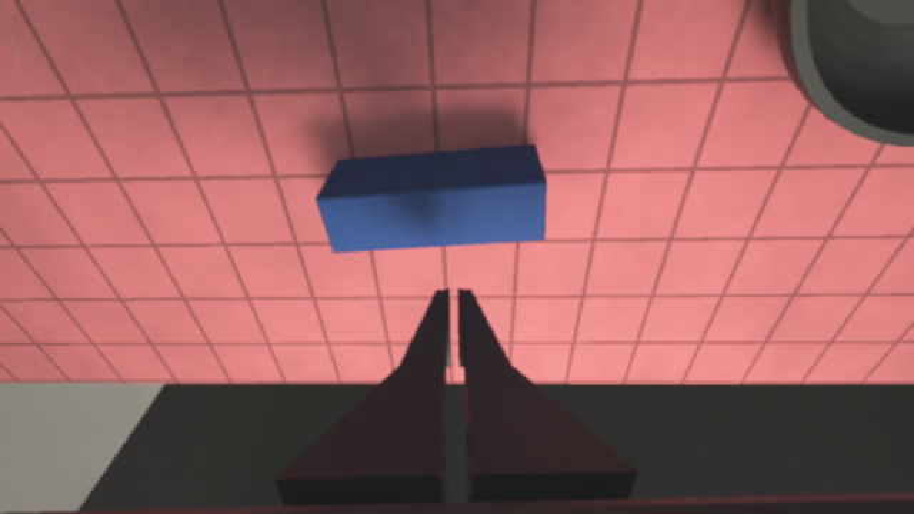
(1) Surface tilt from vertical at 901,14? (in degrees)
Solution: 90
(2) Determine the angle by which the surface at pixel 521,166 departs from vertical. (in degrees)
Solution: 0
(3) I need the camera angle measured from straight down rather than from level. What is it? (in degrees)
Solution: 37
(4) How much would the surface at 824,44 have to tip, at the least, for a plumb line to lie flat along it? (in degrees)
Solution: 56
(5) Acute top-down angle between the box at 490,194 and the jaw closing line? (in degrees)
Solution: 5
